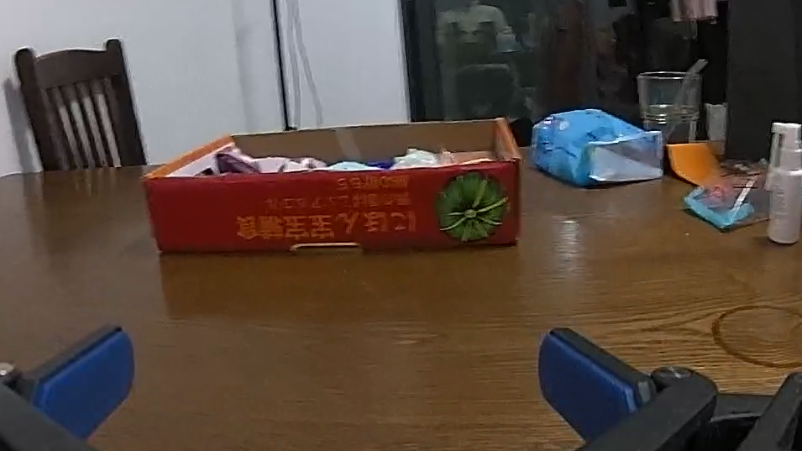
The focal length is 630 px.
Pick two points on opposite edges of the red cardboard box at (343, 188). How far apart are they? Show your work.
Real span ≈ 32.1 cm
Edge pixels: (147, 197), (518, 181)
Span in pixels = √((518 − 147)² + (197 − 181)²) = 371 px
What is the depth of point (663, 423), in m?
0.072
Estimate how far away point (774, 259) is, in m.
0.393
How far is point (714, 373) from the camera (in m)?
0.278
